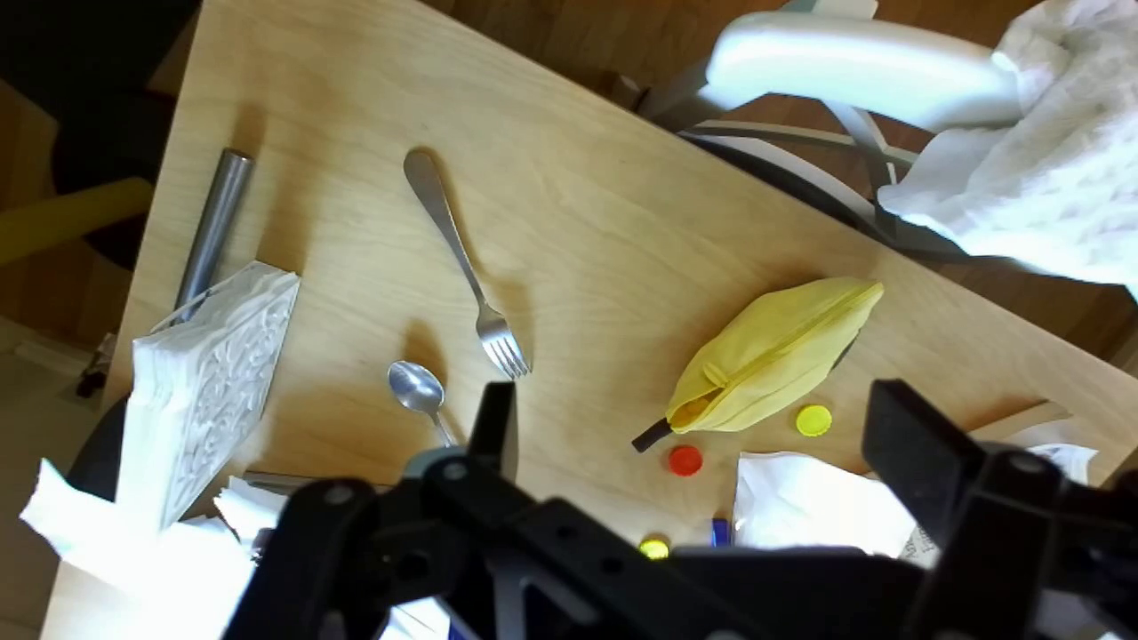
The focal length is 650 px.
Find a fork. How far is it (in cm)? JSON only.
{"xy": [458, 259], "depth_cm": 53.8}
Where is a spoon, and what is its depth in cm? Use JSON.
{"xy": [416, 387], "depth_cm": 57.0}
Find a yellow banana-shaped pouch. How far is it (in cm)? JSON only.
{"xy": [774, 356], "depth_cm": 53.4}
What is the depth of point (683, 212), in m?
0.533
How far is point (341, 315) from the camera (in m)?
0.558
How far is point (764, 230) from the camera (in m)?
0.540
